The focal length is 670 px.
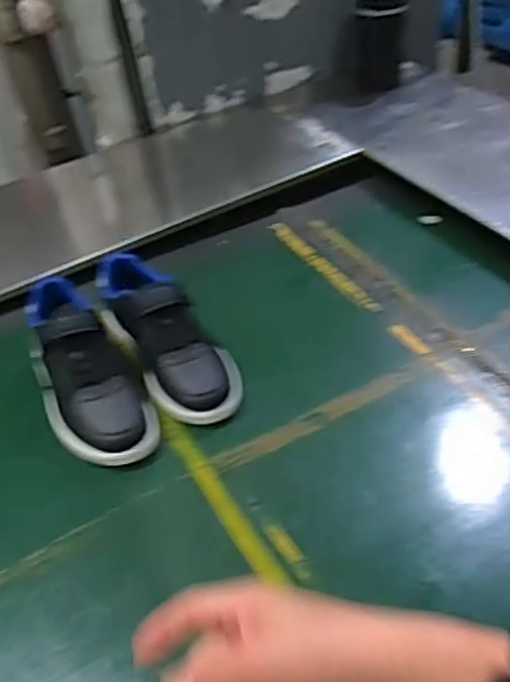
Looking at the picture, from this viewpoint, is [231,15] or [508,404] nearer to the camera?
[508,404]

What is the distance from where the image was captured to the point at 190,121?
1189mm

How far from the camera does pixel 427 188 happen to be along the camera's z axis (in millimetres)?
1001

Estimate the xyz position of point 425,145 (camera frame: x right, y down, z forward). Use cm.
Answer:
(26.2, -28.8, 107.0)

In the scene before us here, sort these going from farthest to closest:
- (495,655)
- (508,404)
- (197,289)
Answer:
(197,289) → (508,404) → (495,655)

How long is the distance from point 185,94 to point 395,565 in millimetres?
855

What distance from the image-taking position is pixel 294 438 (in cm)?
69.7

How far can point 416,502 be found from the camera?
62.4 cm

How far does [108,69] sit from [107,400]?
61.3cm

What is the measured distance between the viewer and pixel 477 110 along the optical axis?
111.0 centimetres

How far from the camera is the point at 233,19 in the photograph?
44.95 inches

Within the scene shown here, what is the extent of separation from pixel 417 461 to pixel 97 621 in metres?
0.338

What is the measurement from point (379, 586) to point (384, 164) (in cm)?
69.6

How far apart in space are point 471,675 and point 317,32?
1154mm

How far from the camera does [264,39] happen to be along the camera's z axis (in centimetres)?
119.0

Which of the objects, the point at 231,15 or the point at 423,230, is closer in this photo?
the point at 423,230

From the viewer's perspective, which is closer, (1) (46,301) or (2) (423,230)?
(1) (46,301)

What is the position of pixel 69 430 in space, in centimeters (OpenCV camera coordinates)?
(-19.0, 9.6, 71.0)

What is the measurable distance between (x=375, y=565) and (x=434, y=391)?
23.4 cm

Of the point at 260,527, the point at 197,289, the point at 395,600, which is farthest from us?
the point at 197,289

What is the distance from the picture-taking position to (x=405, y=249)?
0.953 meters

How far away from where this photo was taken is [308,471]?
0.667m

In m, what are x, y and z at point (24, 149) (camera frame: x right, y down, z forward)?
(-0.456, -0.369, 1.494)
